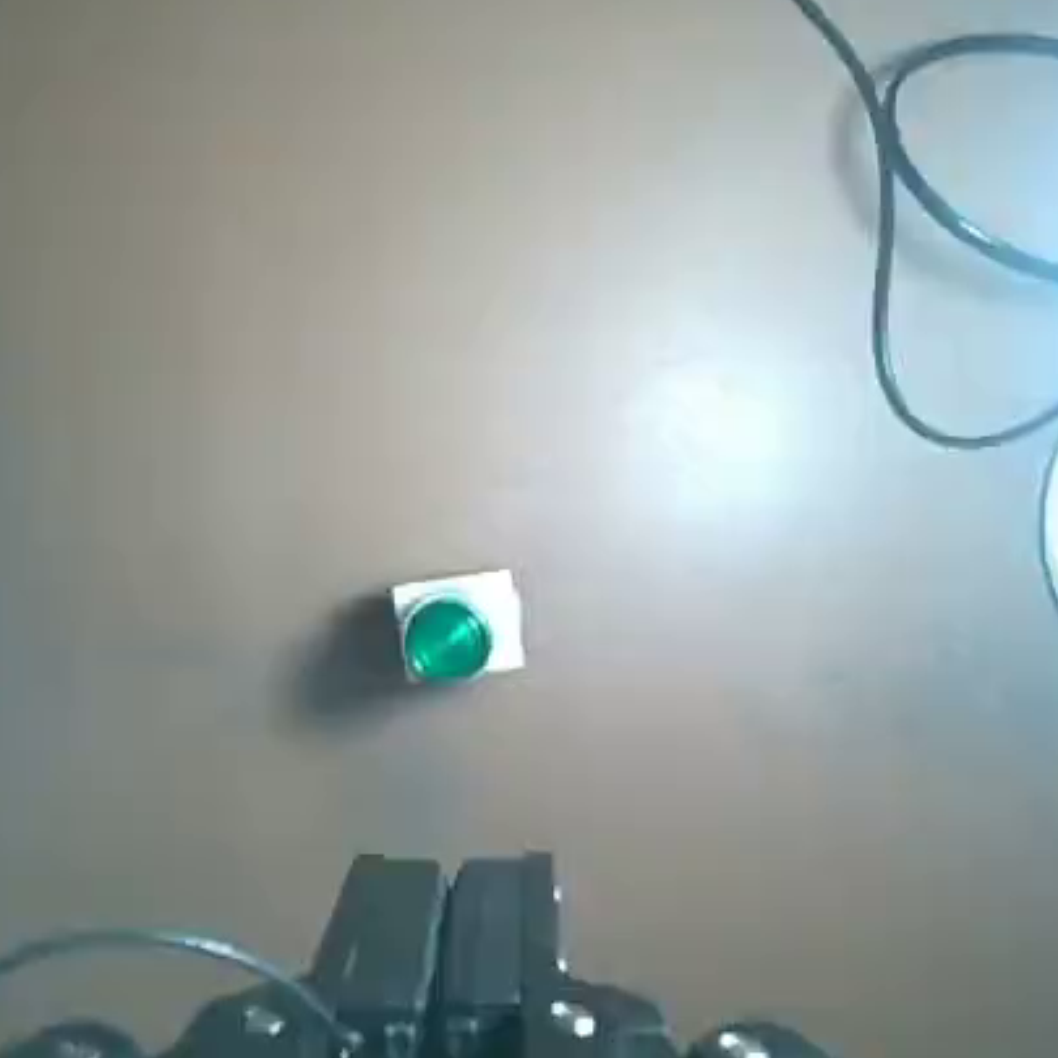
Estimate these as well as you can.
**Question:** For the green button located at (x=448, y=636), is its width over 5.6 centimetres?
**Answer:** no

